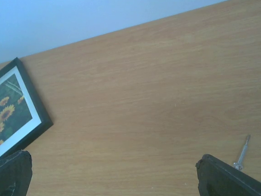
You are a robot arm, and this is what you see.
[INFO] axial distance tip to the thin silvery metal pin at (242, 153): 16 cm
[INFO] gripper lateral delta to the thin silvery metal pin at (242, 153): 21 cm to the right
